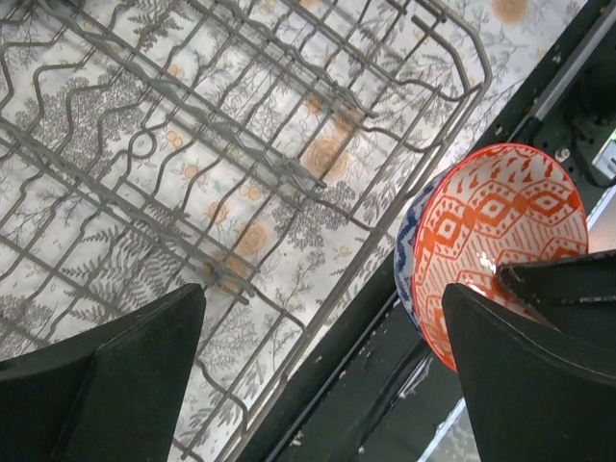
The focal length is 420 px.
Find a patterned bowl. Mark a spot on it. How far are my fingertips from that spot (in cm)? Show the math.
Where the fingertips would meet: at (326, 287), depth ~ 14.9 cm
Patterned bowl: at (504, 214), depth ~ 24.4 cm
Ahead = object depth - fingertip depth = 24.4 - 14.9 = 9.5 cm
Right of the fingertips ~ 10.4 cm
Down from the fingertips ~ -3.1 cm
Straight-line distance = sqrt(ahead**2 + right**2 + down**2) = sqrt(9.5**2 + 10.4**2 + (-3.1)**2) = 14.4 cm
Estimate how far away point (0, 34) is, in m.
0.353
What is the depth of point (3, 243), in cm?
35.5
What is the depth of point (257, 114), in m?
0.392
